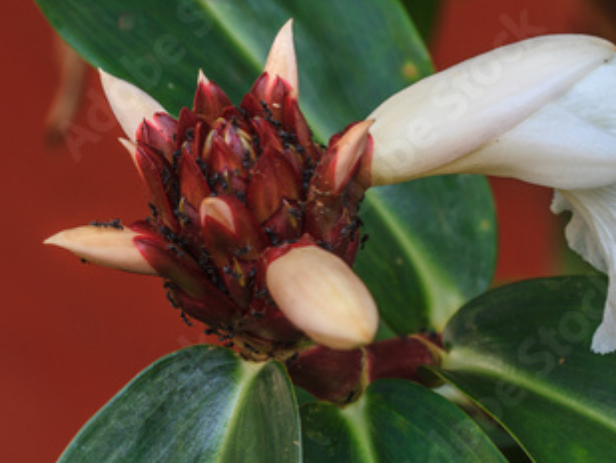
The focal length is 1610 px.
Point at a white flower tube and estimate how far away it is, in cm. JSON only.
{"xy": [605, 154], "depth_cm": 30.4}
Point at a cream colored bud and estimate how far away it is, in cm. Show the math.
Position in the image: (104, 248)
Edge pixels: (52, 236), (156, 272)
Size in the image = √((156 - 52)² + (272 - 236)²) = 110 px
Real size ≈ 2.0 cm
Depth = focal length × real size / size in the image = 1610 × 2.0 / 110 = 29.3 cm
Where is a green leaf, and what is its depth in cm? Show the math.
Position in the image: (196, 414)
Edge pixels: (74, 438), (294, 400)
Size in the image = √((294 - 74)² + (438 - 400)²) = 223 px
Real size ≈ 4.3 cm
Depth = focal length × real size / size in the image = 1610 × 4.3 / 223 = 31.0 cm
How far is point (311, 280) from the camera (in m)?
0.279
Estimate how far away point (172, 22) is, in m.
0.382
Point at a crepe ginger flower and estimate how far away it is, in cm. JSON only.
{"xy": [467, 116], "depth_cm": 30.3}
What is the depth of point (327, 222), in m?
0.302
